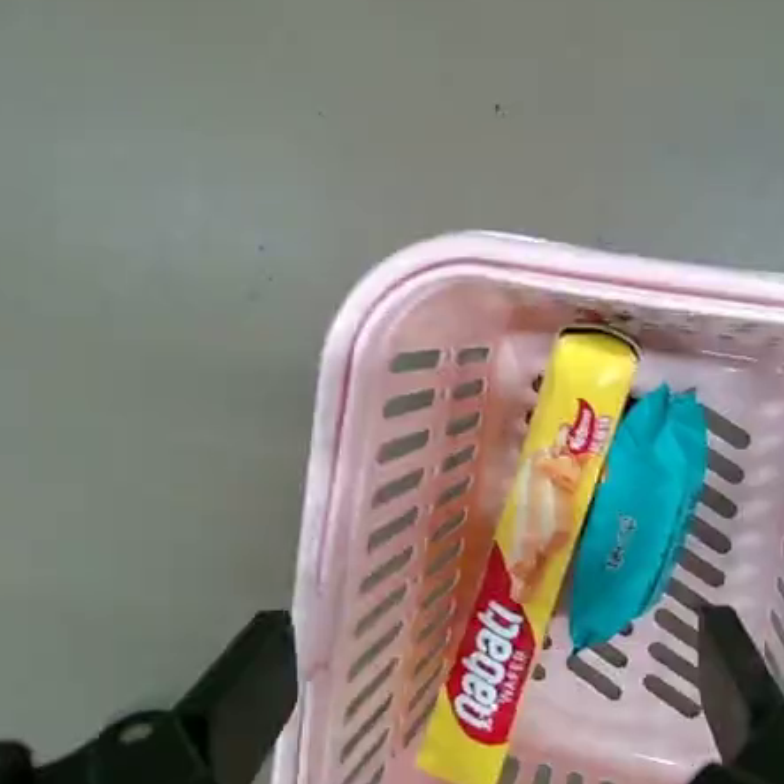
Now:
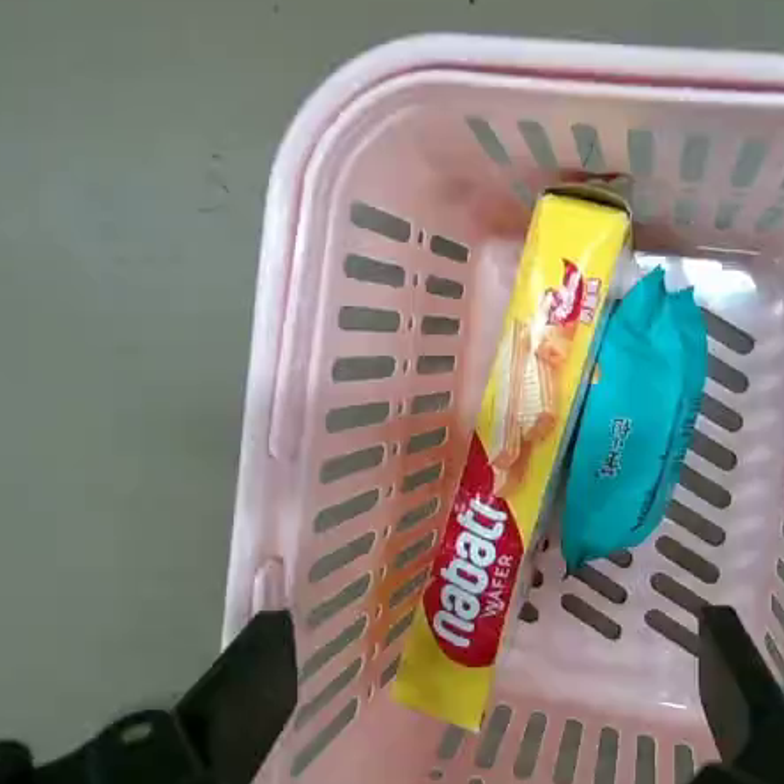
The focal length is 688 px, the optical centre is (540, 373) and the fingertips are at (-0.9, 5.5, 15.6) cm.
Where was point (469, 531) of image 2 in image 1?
[489, 629]
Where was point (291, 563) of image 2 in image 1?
[334, 670]
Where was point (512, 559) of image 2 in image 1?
[526, 654]
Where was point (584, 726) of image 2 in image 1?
[585, 779]
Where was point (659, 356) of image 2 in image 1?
[662, 467]
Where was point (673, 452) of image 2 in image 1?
[672, 548]
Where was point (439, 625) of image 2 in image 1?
[460, 707]
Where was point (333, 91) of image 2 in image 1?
[384, 276]
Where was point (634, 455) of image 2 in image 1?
[637, 552]
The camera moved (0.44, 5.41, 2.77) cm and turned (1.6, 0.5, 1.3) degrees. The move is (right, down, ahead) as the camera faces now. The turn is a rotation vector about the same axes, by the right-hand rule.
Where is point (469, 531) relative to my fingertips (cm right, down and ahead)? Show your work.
Same point in image 1: (489, 629)
Lens distortion: small
With the camera's turn undone = (489, 629) rotated by (-1.6, -0.5, -1.3) degrees = (488, 652)
Parallax in y = 652 − 531 = 121 px
Pixels from centre = 652 − 373 = 279 px
Depth = (focal length × move down − pixels from centre × move ahead) / parallax = (688 × 5.41 − 279 × 2.77) / 121 = (3722.08 − 772.83) / 121 = 2949.25 / 121 = 24.4 cm
Right of the camera = (x − centre x) × depth / focal length = (469 − 540) × 24.4 / 688 = -2.5 cm
Down from the camera = (y − centre y) × depth / focal length = (531 − 373) × 24.4 / 688 = 5.6 cm
Offset = (right, down, depth) − fingertips = (-2.5, 5.6, 24.4) − (-0.9, 5.5, 15.6) = (-1.6, 0.1, 8.8) cm
Would the fingertips close on that exact spot? no
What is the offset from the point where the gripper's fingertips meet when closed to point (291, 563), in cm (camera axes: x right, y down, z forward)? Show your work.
Same point in image 1: (334, 670)
Lens distortion: small
With the camera's turn undone = (334, 670) rotated by (-1.6, -0.5, -1.3) degrees = (332, 699)
Parallax in y = 699 − 563 = 136 px
Pixels from centre = 699 − 373 = 326 px
Depth = (focal length × move down − pixels from centre × move ahead) / parallax = (688 × 5.41 − 326 × 2.77) / 136 = (3722.08 − 903.02) / 136 = 2819.06 / 136 = 20.7 cm
Right of the camera = (x − centre x) × depth / focal length = (291 − 540) × 20.7 / 688 = -7.5 cm
Down from the camera = (y − centre y) × depth / focal length = (563 − 373) × 20.7 / 688 = 5.7 cm
Offset = (right, down, depth) − fingertips = (-7.5, 5.7, 20.7) − (-0.9, 5.5, 15.6) = (-6.6, 0.2, 5.1) cm
Would the fingertips close on that exact spot? no
